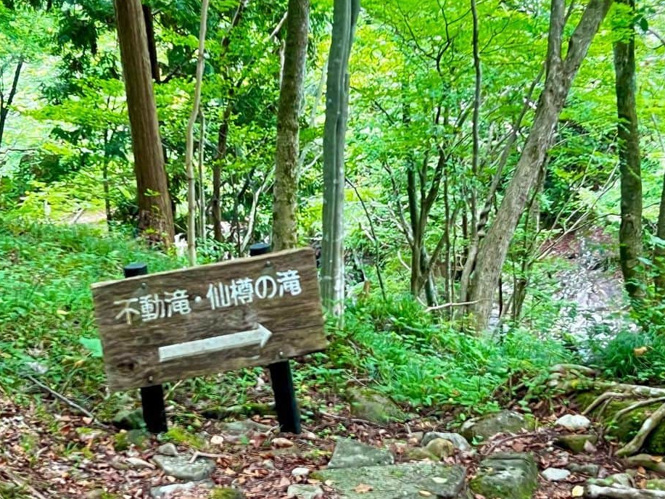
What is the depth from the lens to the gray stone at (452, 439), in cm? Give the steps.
Edge pixels: (421, 439), (472, 450)
Actual size parallel to the image plane ~ 38.1 cm
Size in the image = sqrt((472 - 421)**2 + (450 - 439)**2) = 52 px
Focal length ~ 700 px
Depth = focal length * actual size / size in the image = 700 * 38.1 / 52 = 512.9 cm
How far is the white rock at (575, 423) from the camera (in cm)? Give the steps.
Edge pixels: (555, 422), (591, 423)
Actual size parallel to the image plane ~ 26.5 cm
Size in the image = sqrt((591 - 555)**2 + (423 - 422)**2) = 36 px
Depth = focal length * actual size / size in the image = 700 * 26.5 / 36 = 515.3 cm
